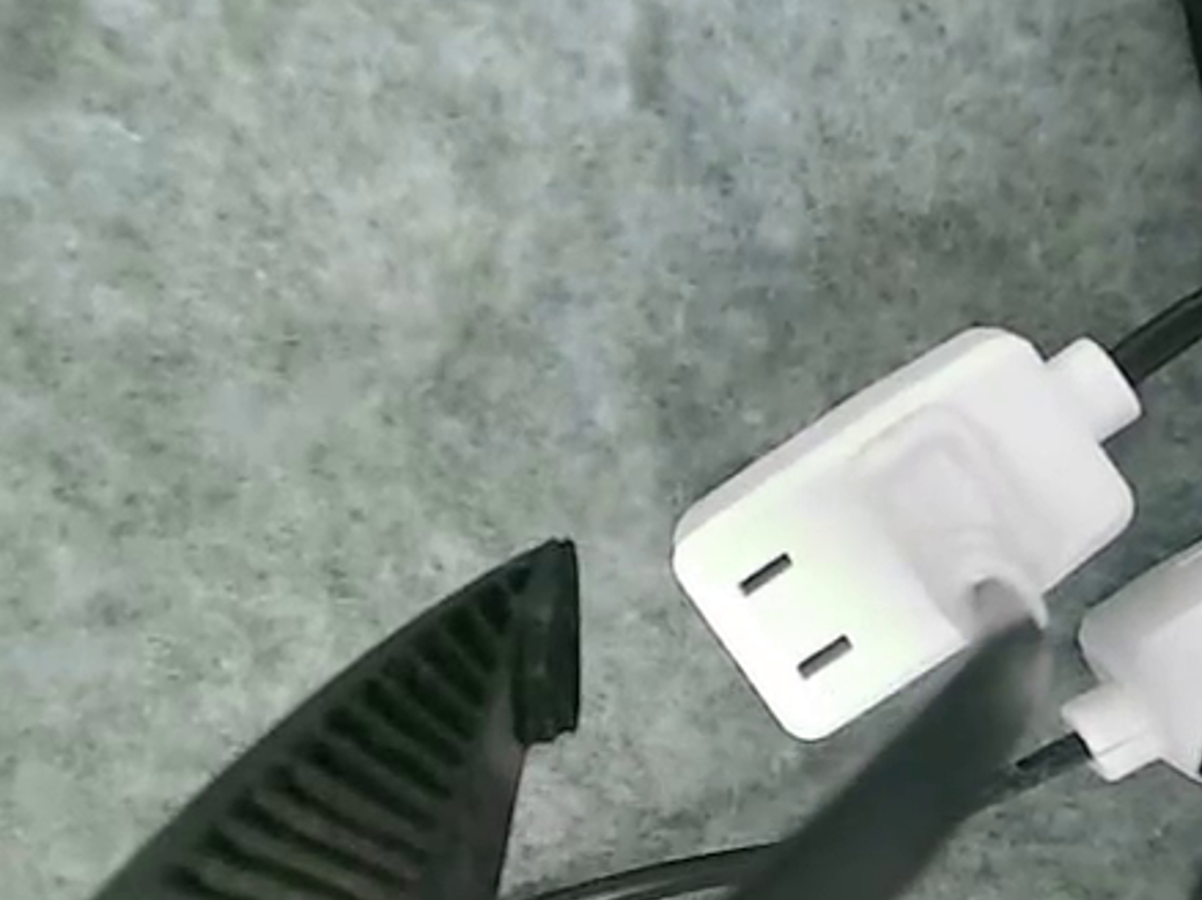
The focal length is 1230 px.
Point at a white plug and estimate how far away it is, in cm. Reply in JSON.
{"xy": [915, 522], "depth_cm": 14.2}
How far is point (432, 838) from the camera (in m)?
0.091
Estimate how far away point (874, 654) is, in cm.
14.7
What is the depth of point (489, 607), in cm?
11.6
